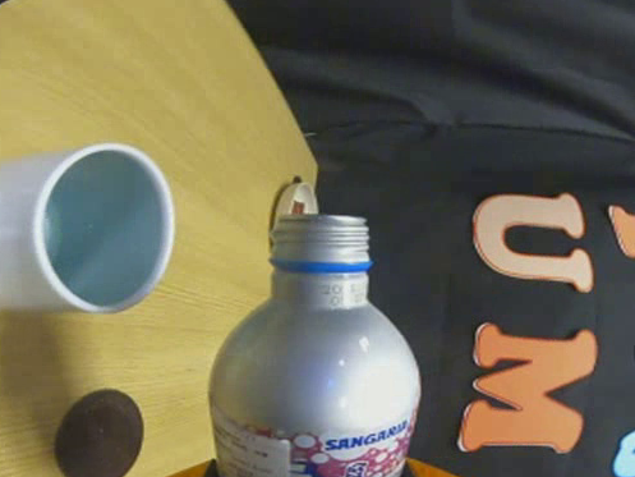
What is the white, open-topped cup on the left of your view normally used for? Holding drinks
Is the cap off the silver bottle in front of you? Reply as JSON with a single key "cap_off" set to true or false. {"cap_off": true}
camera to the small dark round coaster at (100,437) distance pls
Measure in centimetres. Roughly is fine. 24
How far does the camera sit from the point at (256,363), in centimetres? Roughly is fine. 10
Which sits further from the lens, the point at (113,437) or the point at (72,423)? point at (113,437)
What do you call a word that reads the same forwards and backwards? A palindrome
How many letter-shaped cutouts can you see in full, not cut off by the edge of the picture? Two
